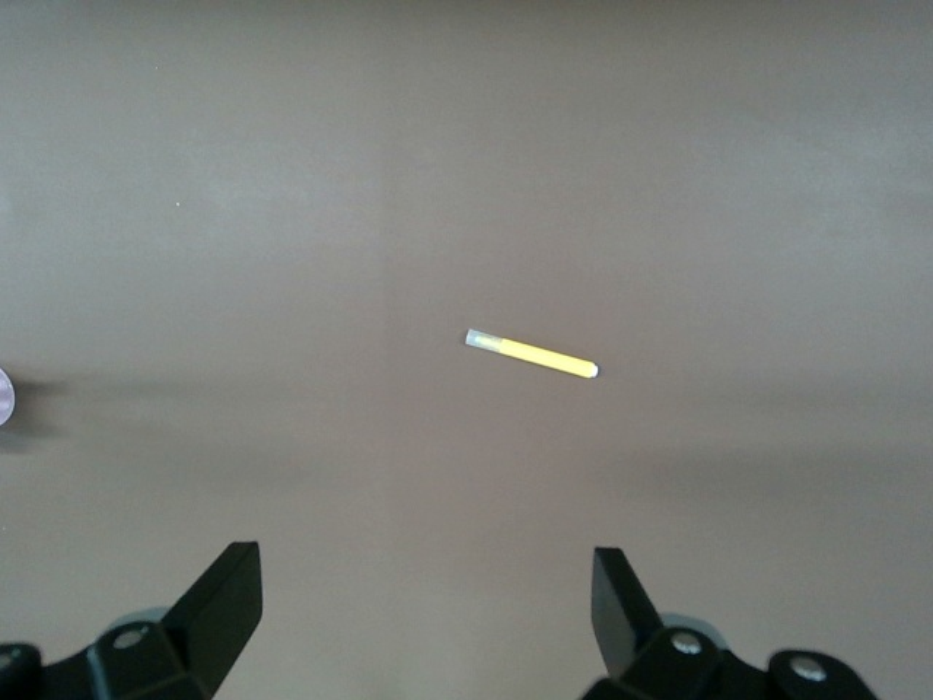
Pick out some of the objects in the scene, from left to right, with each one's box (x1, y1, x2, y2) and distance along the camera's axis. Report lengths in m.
white round object: [0, 369, 15, 426], 0.614 m
yellow marker: [465, 330, 599, 378], 0.559 m

